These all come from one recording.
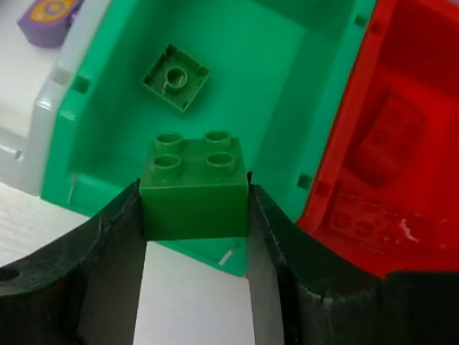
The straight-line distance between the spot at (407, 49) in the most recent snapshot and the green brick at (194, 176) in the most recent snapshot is 20.7 centimetres.
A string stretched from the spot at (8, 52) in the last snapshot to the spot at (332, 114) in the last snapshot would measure 19.4 centimetres.
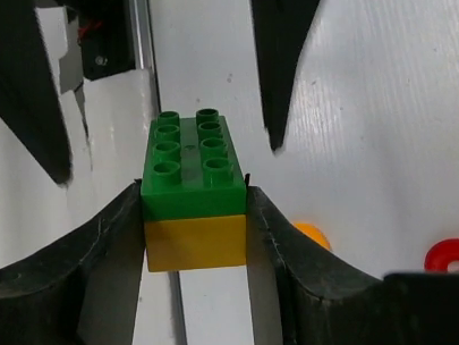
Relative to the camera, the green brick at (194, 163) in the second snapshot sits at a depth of 14.5 centimetres.
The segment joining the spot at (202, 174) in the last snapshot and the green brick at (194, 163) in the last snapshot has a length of 0.8 centimetres.
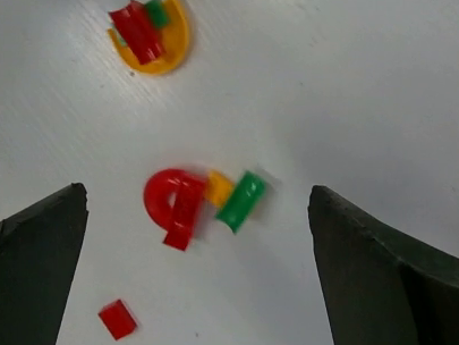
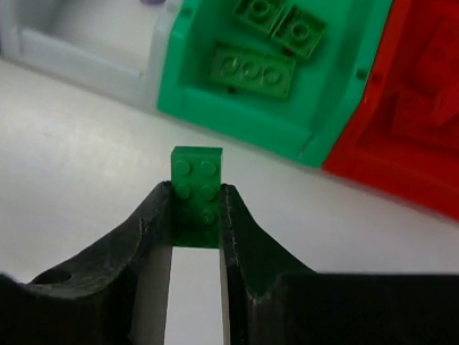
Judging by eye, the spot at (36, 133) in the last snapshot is 33.5 centimetres from the camera.
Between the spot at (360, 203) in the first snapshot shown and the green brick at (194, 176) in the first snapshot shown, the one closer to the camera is the green brick at (194, 176) in the first snapshot shown.
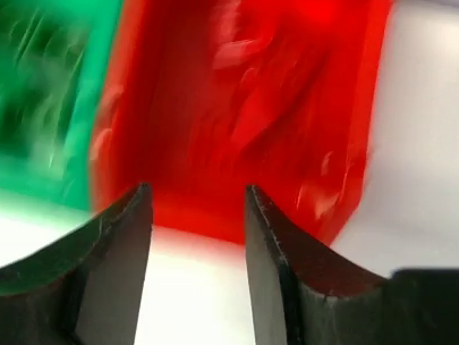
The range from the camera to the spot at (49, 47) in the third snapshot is 28.1 centimetres.
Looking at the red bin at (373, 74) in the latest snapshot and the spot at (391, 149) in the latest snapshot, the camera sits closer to the red bin at (373, 74) in the latest snapshot.
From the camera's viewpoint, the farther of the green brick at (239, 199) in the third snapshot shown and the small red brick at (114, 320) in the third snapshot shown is the small red brick.
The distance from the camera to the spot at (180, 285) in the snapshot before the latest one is 9.7 centimetres.
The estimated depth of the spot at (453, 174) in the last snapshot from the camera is 28.0 centimetres.
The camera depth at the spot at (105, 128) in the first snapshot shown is 24.8 centimetres.
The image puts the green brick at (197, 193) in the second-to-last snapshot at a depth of 14.0 centimetres.
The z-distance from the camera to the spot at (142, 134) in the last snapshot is 25.3 centimetres.
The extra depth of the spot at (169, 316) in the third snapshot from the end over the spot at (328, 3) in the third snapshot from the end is 7.0 centimetres.
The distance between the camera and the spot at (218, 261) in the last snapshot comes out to 27.1 centimetres.
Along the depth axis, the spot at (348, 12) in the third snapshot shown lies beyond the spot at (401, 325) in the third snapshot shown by 17.1 centimetres.
